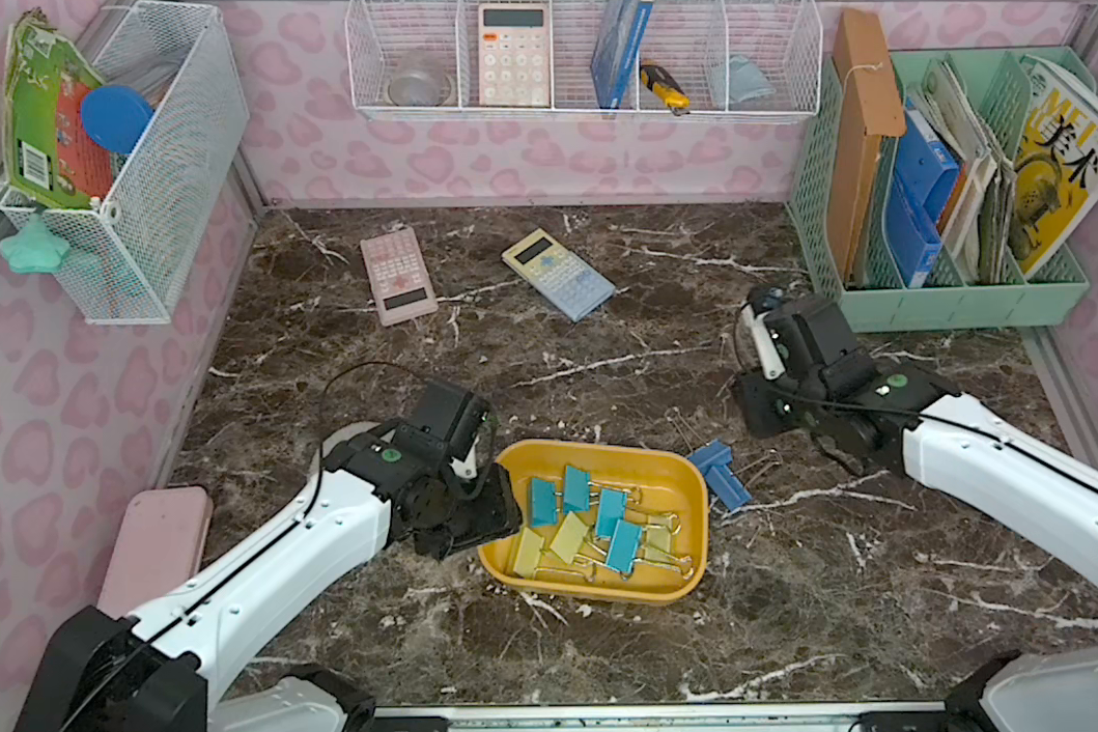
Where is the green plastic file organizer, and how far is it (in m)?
(936, 189), 0.975 m
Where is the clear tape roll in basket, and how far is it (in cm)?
(409, 87), 97.8 cm
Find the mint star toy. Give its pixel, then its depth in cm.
(41, 251), 63.8 cm
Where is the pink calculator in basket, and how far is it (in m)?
(512, 40), 0.959 m
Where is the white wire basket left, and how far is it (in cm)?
(183, 58), 83.8 cm
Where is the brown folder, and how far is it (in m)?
(869, 108), 0.852 m
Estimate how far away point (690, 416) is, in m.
0.990
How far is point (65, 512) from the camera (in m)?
0.841
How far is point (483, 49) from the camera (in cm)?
95.8
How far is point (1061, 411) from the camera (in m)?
1.015
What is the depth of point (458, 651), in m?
0.817
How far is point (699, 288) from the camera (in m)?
1.125
